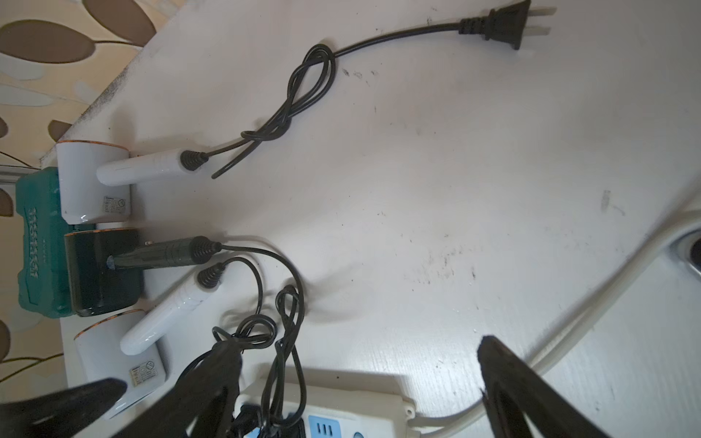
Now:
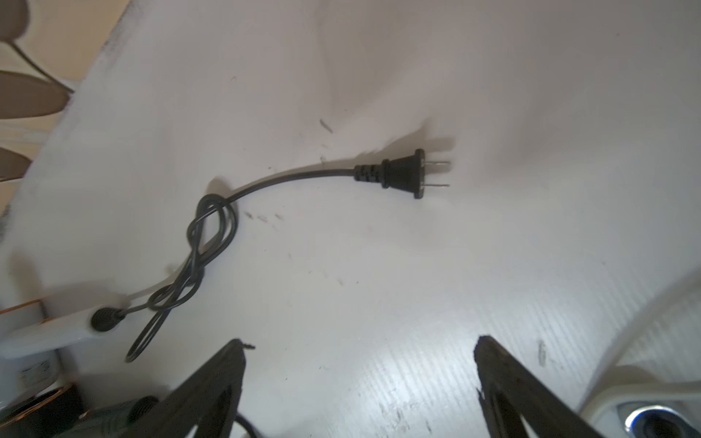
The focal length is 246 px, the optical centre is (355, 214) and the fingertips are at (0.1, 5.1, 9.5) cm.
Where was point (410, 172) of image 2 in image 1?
[516, 16]
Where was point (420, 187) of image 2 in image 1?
[521, 34]
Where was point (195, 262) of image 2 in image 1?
[286, 109]
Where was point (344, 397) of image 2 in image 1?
[394, 242]
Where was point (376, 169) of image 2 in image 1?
[482, 21]
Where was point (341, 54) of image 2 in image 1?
out of view
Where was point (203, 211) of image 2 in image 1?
[310, 60]
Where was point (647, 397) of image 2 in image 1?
out of view
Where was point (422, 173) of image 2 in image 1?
[526, 20]
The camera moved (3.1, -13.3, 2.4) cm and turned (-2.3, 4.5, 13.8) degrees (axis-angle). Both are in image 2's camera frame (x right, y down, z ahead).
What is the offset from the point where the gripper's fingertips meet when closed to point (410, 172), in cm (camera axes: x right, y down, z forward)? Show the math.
In image 1: (516, 16)
Lens distortion: small
Without the rotation = (516, 16) rotated by (2.3, -4.5, -13.8) degrees = (443, -23)
Parallax in y = -23 - 172 = -195 px
Pixels from centre = -23 - 214 = -237 px
Depth = (focal length * move down - pixels from centre * move ahead) / parallax = (246 * (-13.3) - (-237) * 2.4) / (-195) = (-3271.8 - (-568.8)) / (-195) = -2703 / (-195) = 13.9 cm
Right of the camera ~ 3.1 cm
Down from the camera ~ -2.2 cm
From the fingertips = (right, down, depth) - fingertips = (3.1, -2.2, 13.9) - (0.1, 5.1, 9.5) = (3.0, -7.3, 4.4) cm
Between the fingers? no
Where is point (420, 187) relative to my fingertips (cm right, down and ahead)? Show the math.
In image 1: (521, 34)
Lens distortion: small
Without the rotation = (521, 34) rotated by (2.3, -4.5, -13.8) degrees = (452, -6)
Parallax in y = -6 - 187 = -193 px
Pixels from centre = -6 - 214 = -220 px
Depth = (focal length * move down - pixels from centre * move ahead) / parallax = (246 * (-13.3) - (-220) * 2.4) / (-193) = (-3271.8 - (-528)) / (-193) = -2743.8 / (-193) = 14.2 cm
Right of the camera = (x - centre x) * depth / focal length = (420 - 355) * 14.2 / 246 = 3.8 cm
Down from the camera = (y - centre y) * depth / focal length = (187 - 214) * 14.2 / 246 = -1.6 cm
From the fingertips = (right, down, depth) - fingertips = (3.8, -1.6, 14.2) - (0.1, 5.1, 9.5) = (3.7, -6.7, 4.7) cm
Between the fingers? no
